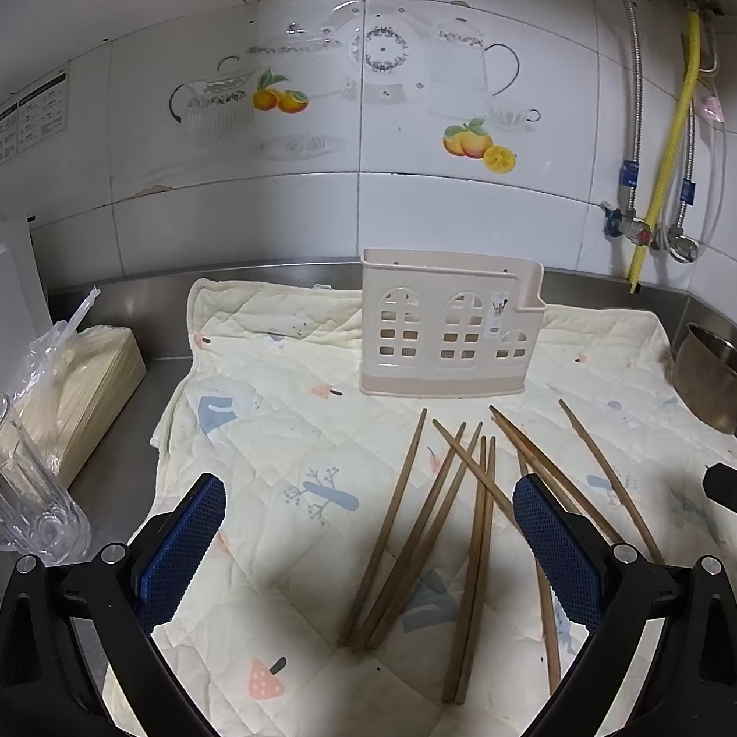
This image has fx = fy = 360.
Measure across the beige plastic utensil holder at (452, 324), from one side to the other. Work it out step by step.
Real span: about 15.5 cm
Edges: (449, 397), (454, 252)
Span in the image = sqrt((454 - 449)^2 + (397 - 252)^2) = 145 px
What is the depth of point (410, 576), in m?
0.214
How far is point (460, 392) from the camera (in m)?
0.379
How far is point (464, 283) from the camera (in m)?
0.307
